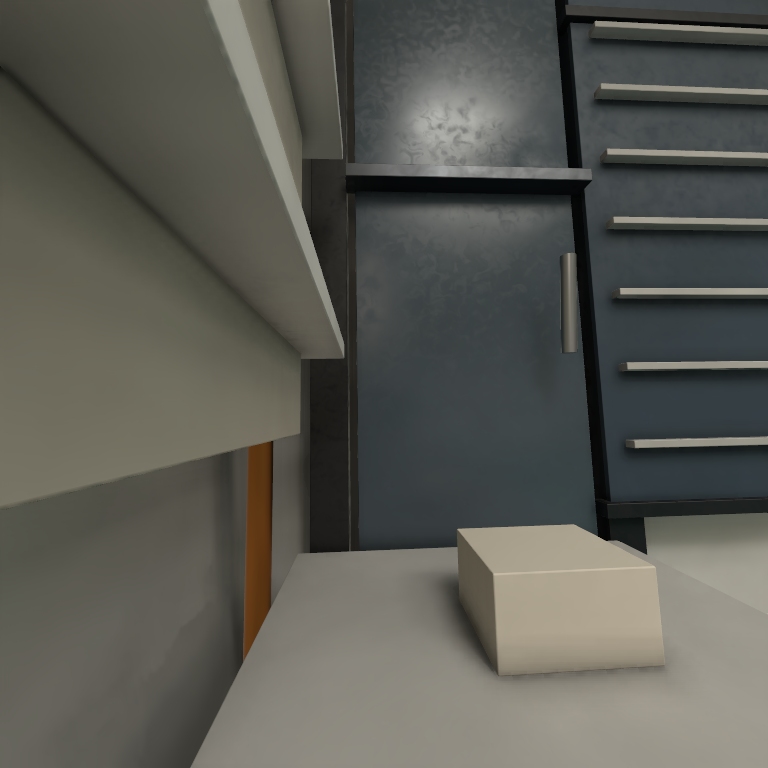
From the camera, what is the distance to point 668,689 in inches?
12.32

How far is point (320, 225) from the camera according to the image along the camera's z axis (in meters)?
0.736

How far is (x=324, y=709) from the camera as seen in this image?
0.299 m

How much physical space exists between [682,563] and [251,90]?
1.147 metres

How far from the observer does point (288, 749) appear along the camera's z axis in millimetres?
263

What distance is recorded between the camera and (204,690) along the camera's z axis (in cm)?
51.1

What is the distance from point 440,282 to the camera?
74.8cm

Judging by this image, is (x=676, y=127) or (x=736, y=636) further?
(x=676, y=127)

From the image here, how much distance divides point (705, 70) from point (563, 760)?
1392 mm

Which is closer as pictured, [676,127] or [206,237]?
[206,237]

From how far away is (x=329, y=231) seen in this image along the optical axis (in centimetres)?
73.5

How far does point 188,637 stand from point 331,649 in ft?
0.808

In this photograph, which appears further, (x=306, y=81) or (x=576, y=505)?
(x=576, y=505)

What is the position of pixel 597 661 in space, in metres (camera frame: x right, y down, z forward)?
(0.221, 0.288, 0.338)

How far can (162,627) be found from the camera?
1.345 ft

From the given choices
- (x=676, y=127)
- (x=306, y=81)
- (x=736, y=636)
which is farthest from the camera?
(x=676, y=127)

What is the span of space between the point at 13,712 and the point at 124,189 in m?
0.373

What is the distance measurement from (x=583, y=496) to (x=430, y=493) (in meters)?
0.339

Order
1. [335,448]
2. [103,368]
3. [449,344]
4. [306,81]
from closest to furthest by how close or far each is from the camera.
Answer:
[103,368] → [306,81] → [335,448] → [449,344]

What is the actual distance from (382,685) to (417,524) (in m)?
0.374

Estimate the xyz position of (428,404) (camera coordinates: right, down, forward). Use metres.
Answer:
(0.098, 0.045, 0.718)

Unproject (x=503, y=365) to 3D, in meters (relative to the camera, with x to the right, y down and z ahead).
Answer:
(0.270, -0.042, 0.736)

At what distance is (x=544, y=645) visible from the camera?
337mm
